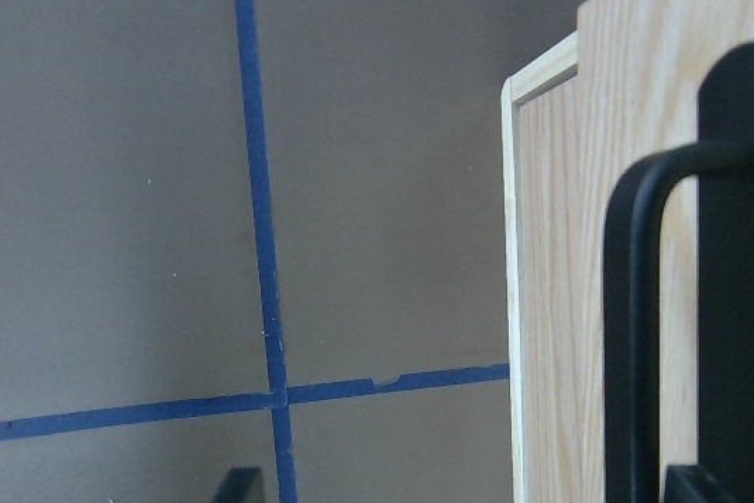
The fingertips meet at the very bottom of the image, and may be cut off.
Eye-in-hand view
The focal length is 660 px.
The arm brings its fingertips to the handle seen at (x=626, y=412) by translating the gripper 1.3 inches right, 0.9 inches up and 0.5 inches back.
